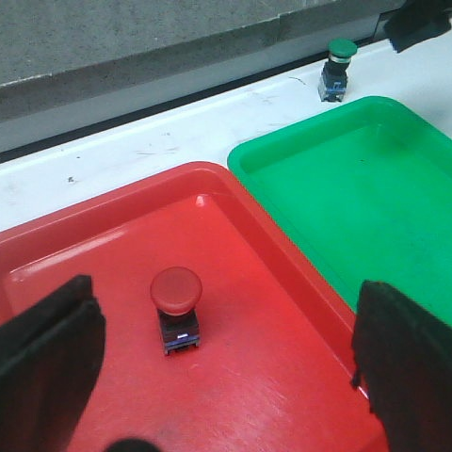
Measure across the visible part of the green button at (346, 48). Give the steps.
Real size ≈ 3.7 cm
Edges: (329, 48), (357, 48)
Apparent size = 357 - 329 = 28 px
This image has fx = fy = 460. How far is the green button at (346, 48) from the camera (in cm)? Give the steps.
Distance from the camera = focal length × real size / apparent size = 460 × 3.7 / 28 = 60.8 cm
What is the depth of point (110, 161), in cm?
52.9
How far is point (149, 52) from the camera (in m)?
0.518
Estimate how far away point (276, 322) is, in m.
0.400
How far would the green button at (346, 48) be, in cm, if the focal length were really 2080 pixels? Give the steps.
Distance from the camera = focal length × real size / apparent size = 2080 × 3.7 / 28 = 274.9 cm
